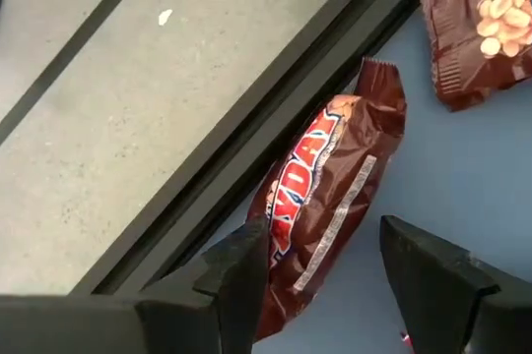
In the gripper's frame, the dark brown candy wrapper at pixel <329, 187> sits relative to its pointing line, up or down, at 2.2 centimeters up.
